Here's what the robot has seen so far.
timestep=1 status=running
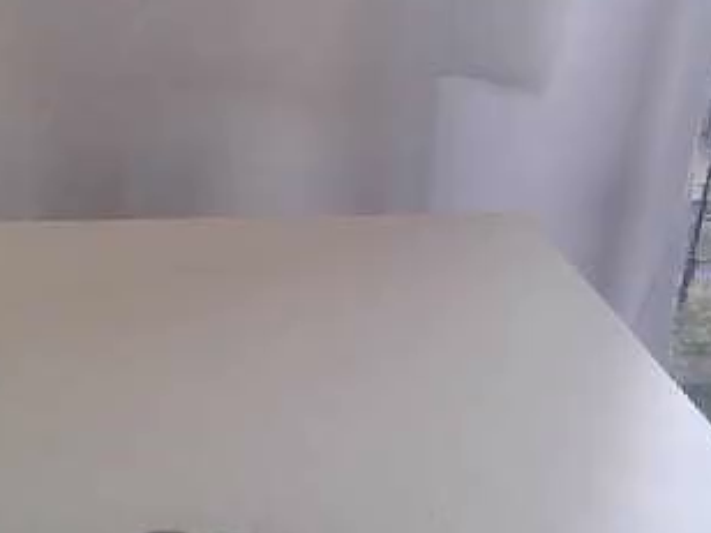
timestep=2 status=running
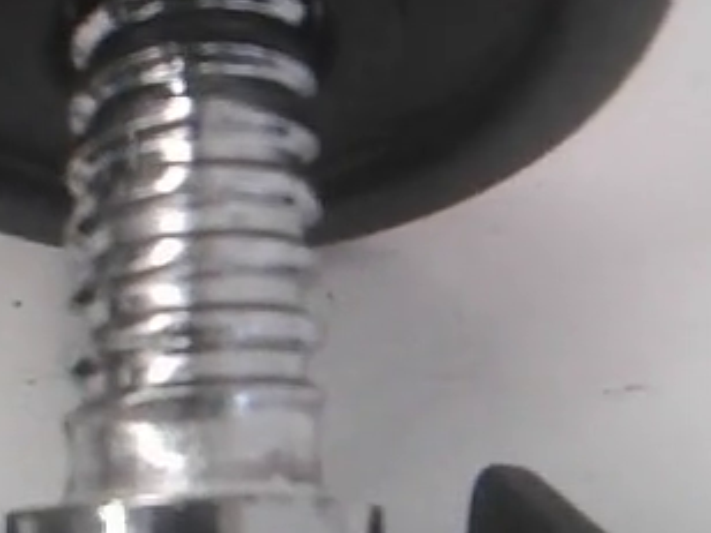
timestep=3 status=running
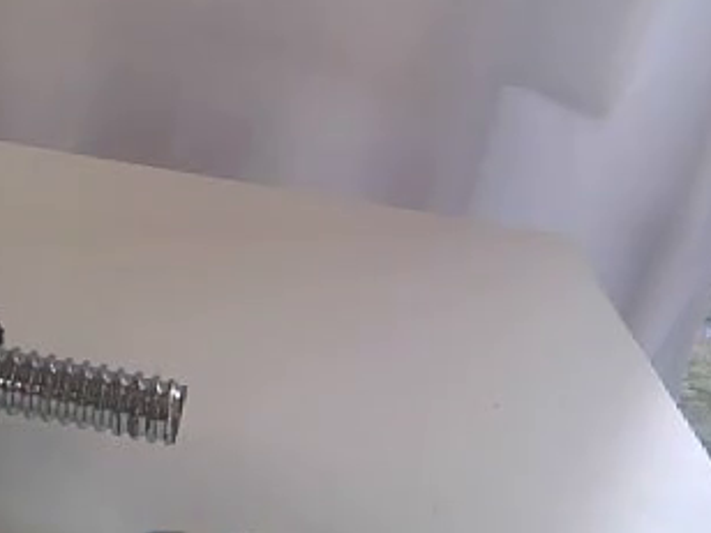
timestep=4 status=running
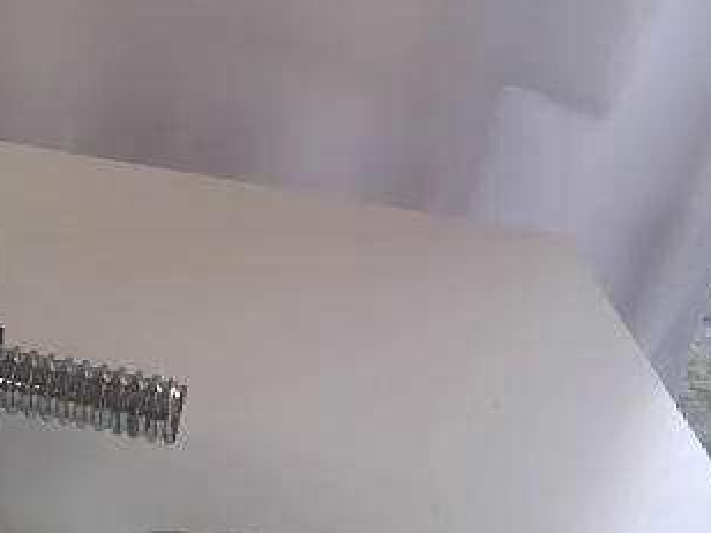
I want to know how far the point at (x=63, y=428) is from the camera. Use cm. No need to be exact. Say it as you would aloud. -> forty-five centimetres
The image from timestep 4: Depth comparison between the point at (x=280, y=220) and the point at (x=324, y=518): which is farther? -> the point at (x=280, y=220)
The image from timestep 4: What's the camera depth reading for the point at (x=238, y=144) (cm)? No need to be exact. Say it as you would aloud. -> eighty centimetres
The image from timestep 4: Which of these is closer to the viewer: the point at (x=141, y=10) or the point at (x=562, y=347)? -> the point at (x=562, y=347)
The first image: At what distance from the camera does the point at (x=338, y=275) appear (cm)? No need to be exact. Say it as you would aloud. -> sixty-seven centimetres
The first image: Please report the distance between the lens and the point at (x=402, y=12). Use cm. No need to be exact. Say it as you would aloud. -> seventy-nine centimetres
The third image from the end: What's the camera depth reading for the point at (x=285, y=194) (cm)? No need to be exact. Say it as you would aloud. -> ten centimetres
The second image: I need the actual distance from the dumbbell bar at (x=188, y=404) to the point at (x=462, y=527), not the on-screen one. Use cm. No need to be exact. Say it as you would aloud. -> seven centimetres
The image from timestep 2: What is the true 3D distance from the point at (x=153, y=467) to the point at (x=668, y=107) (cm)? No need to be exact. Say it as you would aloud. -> eleven centimetres
